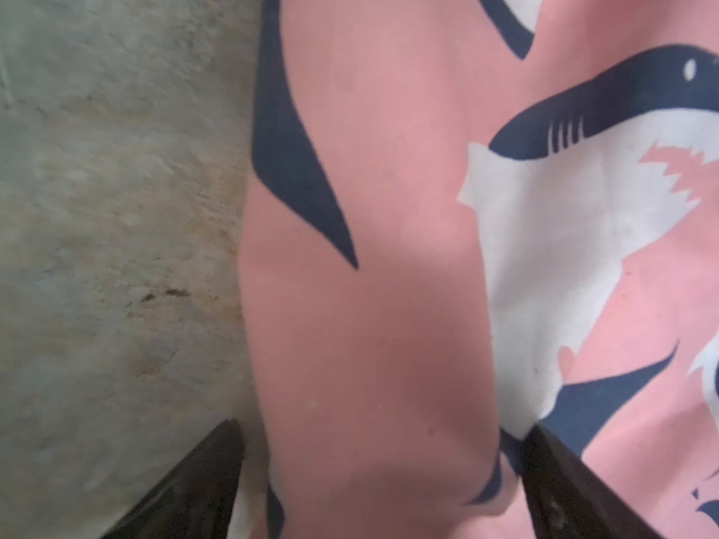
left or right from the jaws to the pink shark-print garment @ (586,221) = right
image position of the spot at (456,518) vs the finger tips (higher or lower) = lower
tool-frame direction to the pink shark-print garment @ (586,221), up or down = up
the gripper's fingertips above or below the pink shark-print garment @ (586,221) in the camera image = below
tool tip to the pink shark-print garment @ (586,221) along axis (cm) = 1.9
